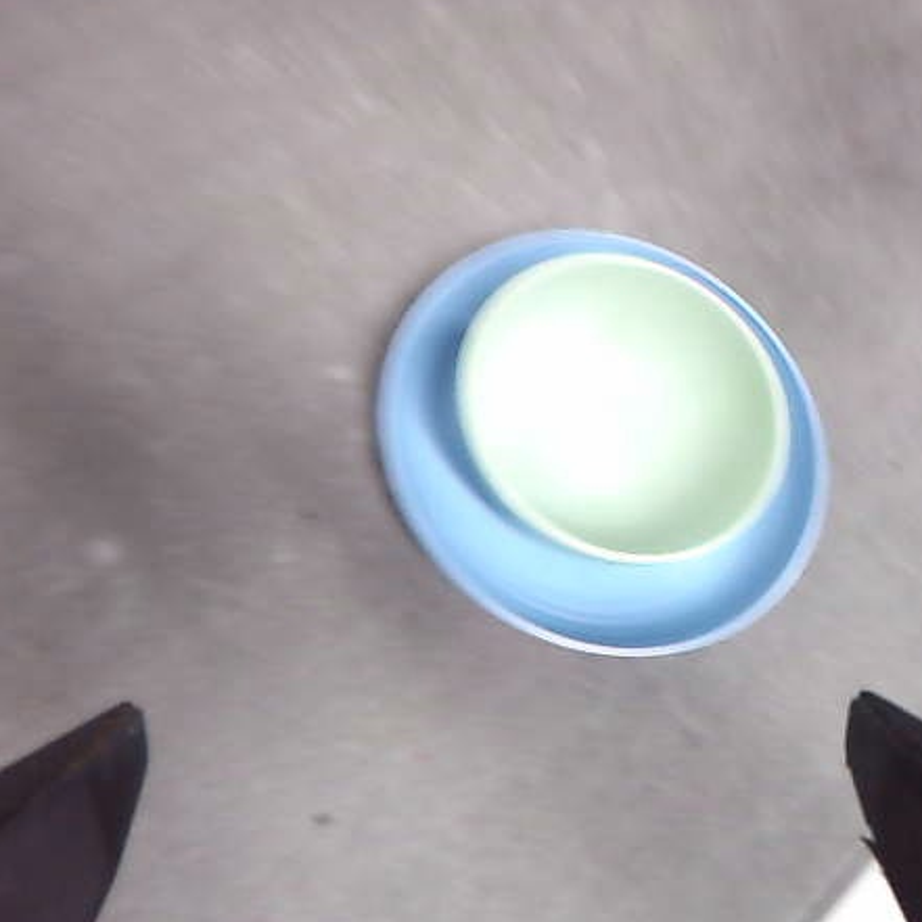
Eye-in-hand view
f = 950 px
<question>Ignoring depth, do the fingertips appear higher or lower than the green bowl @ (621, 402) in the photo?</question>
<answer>Lower.</answer>
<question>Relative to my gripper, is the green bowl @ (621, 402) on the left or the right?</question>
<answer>Right.</answer>
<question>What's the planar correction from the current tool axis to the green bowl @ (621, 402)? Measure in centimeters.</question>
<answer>5.7 cm right and 4.5 cm down.</answer>
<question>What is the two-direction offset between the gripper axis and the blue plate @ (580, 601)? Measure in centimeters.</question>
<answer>3.3 cm right and 11.4 cm down.</answer>
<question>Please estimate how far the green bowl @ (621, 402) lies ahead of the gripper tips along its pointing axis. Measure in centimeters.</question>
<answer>33.5 cm.</answer>
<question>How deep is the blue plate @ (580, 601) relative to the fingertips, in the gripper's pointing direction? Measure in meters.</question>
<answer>0.261 m.</answer>
